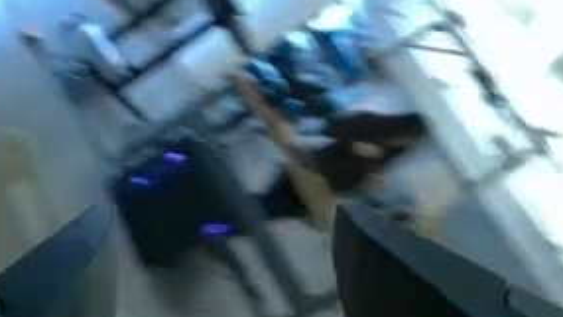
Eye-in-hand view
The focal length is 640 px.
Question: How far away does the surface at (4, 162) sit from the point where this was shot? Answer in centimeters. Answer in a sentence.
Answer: In this image, the depth of the surface at (4, 162) is roughly 52.5 centimeters.

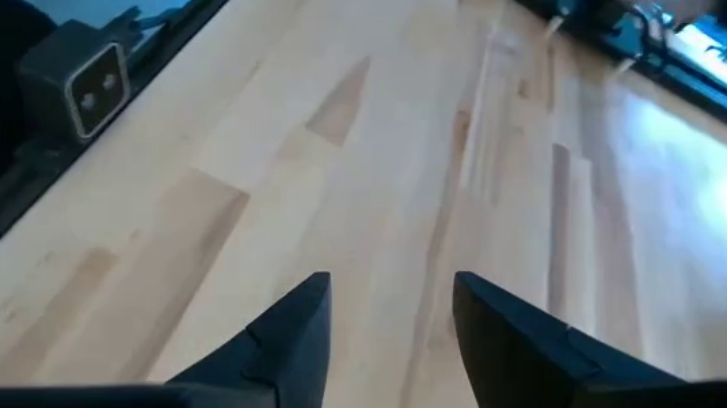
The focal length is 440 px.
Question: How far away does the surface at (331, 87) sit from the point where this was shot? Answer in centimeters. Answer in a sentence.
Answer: In this image, the depth of the surface at (331, 87) is roughly 35.2 centimeters.

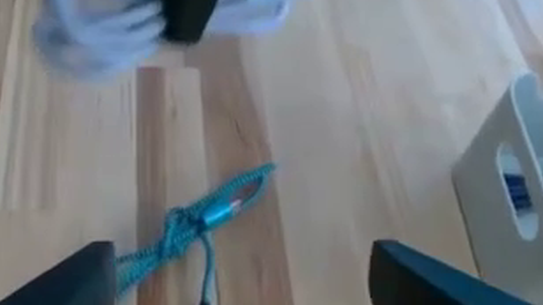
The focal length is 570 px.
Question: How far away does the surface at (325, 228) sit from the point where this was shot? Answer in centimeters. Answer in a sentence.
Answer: In this image, the depth of the surface at (325, 228) is roughly 35.9 centimeters.

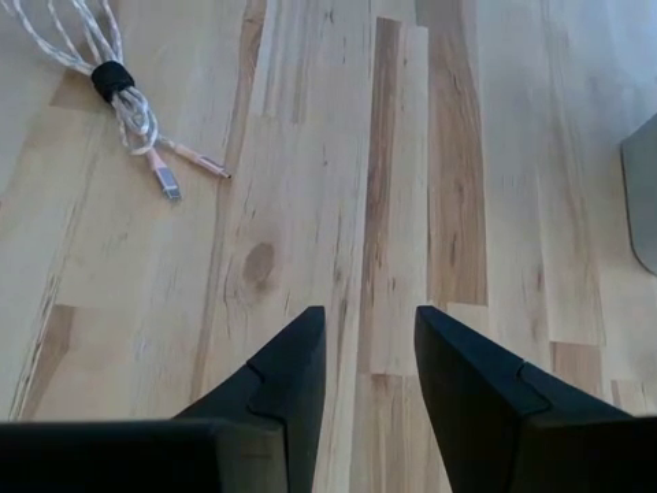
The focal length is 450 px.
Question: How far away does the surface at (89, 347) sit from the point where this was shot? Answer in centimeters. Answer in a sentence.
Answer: In this image, the depth of the surface at (89, 347) is roughly 24.6 centimeters.

